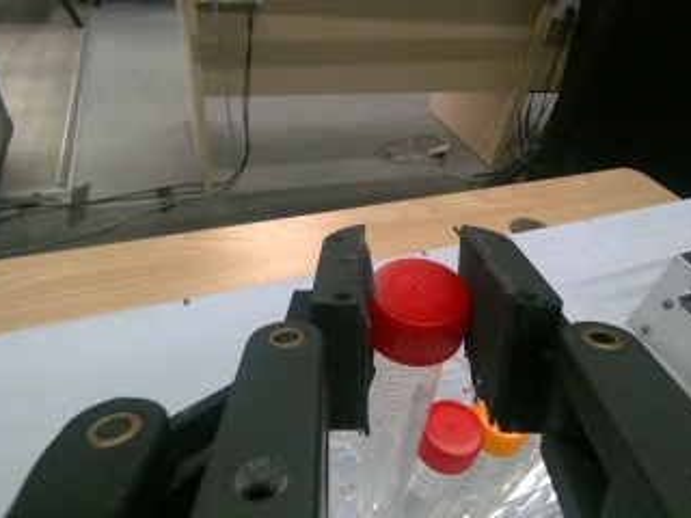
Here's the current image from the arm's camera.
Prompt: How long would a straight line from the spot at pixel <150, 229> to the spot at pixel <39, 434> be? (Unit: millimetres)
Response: 1284 millimetres

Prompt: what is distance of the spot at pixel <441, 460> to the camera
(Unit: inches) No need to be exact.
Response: 6 inches

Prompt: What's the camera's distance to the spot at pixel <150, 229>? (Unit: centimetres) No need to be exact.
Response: 145 centimetres

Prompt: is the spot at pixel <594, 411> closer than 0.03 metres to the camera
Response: No

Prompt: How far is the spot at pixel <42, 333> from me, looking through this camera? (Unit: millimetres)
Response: 308 millimetres

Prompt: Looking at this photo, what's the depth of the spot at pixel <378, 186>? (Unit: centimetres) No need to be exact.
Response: 178 centimetres

